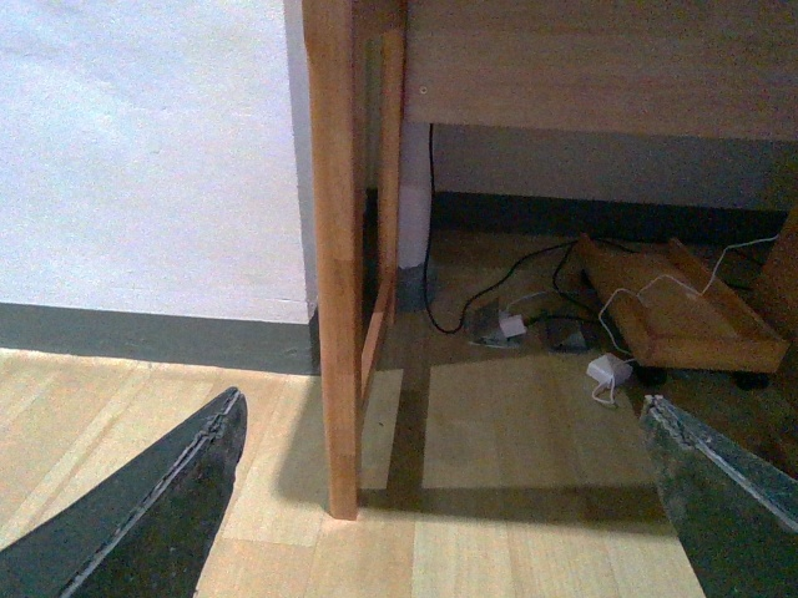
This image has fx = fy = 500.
What lateral offset do the fingertips have to make up to be aligned with the desk leg located at (331, 249)?
0.069 m to the left
Along the approach direction, how far is the desk leg located at (331, 249) past the fingertips?
approximately 0.338 m
